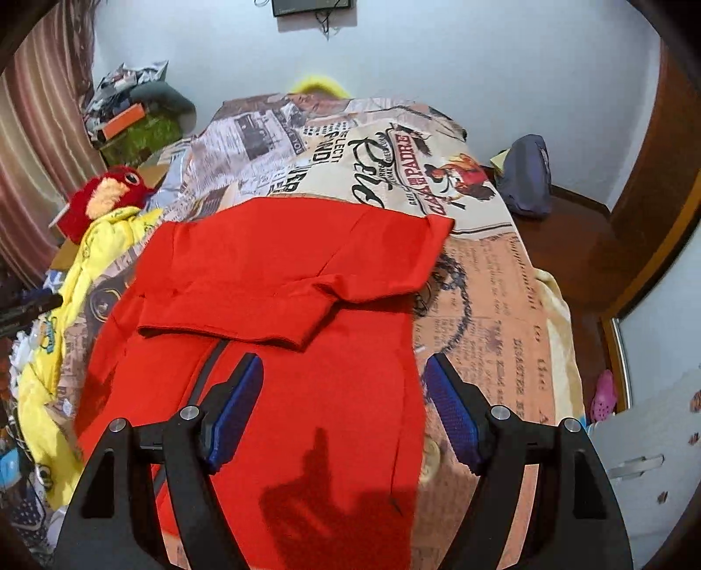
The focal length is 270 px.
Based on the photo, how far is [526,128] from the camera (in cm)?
107.1

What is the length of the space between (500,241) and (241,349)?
1.291 ft

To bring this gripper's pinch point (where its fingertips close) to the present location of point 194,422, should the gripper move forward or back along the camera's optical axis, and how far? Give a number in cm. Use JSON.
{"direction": "back", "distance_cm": 6.3}

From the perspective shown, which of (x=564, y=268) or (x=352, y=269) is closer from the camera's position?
(x=352, y=269)

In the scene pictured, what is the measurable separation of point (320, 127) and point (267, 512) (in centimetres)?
75.9

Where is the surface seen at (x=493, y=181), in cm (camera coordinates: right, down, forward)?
(91.8, -65.7, 136.3)

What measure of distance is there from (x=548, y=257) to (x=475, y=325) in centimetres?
114.9

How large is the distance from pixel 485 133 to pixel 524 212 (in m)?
0.51

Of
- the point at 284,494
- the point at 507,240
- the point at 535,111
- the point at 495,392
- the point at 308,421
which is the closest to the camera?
the point at 284,494

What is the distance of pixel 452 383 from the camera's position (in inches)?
3.47

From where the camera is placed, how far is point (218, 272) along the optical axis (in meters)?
0.33

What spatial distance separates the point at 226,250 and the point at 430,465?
0.35m

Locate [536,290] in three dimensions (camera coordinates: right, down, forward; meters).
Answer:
(0.261, 0.000, 0.293)

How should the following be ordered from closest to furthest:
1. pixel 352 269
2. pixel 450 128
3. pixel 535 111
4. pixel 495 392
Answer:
pixel 495 392 < pixel 352 269 < pixel 450 128 < pixel 535 111

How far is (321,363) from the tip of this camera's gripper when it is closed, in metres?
0.11

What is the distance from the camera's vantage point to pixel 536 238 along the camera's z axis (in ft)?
3.60

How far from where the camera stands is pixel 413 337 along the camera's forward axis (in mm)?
291

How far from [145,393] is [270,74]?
1624 millimetres

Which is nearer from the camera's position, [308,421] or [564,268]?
[308,421]

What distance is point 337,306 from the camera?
0.923ft

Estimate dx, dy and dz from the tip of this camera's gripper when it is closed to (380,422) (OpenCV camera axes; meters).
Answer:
(0.032, 0.075, 0.077)

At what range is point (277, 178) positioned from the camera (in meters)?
0.46

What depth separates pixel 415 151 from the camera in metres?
0.53

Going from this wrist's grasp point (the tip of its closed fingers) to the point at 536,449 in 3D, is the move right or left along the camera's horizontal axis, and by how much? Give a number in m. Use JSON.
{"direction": "right", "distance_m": 0.058}

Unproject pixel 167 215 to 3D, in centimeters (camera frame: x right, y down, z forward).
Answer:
(-42.1, -17.8, 53.6)

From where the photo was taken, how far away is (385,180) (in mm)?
445

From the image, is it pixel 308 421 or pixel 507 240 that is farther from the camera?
pixel 507 240
